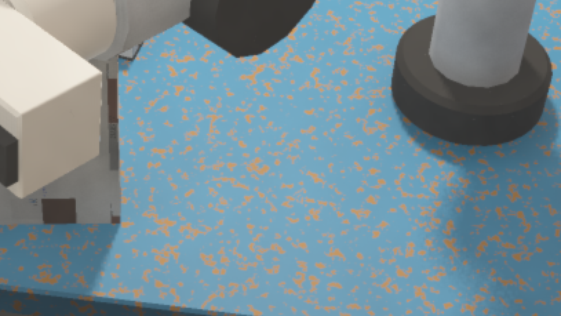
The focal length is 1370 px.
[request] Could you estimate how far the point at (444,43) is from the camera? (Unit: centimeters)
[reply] 86.0
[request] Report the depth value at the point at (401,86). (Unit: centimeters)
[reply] 88.2
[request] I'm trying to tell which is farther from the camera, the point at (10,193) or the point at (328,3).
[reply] point at (328,3)
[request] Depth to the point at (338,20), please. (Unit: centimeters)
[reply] 96.0
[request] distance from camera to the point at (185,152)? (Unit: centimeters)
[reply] 86.0
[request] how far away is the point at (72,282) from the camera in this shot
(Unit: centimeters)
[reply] 78.3
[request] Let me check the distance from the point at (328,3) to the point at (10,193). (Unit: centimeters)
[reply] 29.4
